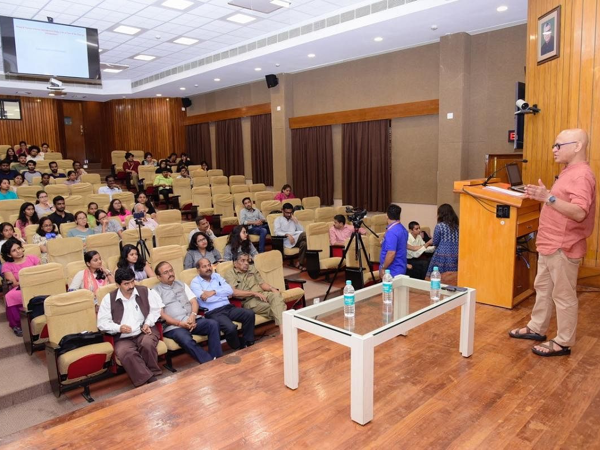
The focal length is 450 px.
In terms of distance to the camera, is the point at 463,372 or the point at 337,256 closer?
the point at 463,372

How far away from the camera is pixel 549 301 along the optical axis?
3055 mm

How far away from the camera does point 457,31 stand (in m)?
7.35

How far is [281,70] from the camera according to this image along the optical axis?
1036cm

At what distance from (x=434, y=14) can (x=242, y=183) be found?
651 cm

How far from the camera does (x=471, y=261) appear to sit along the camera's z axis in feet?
13.0

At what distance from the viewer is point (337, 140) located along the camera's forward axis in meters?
10.0

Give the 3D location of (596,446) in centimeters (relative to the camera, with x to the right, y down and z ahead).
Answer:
(139, 104, 212)

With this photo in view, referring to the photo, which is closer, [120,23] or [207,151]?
[120,23]

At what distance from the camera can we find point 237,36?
8.63m

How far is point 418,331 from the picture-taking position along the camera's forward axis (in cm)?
347

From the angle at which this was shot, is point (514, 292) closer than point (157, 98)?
Yes

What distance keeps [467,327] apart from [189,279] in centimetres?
268

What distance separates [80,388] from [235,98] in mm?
9845

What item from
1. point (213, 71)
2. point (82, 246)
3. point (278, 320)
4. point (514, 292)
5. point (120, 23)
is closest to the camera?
point (514, 292)

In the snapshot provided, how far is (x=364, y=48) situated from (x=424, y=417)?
743cm

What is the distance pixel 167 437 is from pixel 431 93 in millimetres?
7380

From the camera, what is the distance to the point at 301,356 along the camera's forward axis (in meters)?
3.17

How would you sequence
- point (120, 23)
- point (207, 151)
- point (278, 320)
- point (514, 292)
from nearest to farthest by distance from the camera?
point (514, 292)
point (278, 320)
point (120, 23)
point (207, 151)

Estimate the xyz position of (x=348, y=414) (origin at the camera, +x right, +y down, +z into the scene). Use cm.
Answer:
(27, 103, 246)

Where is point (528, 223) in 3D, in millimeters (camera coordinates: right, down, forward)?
(1958, -17, 3880)

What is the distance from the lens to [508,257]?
12.1 feet

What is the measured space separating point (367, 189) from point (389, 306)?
673 centimetres
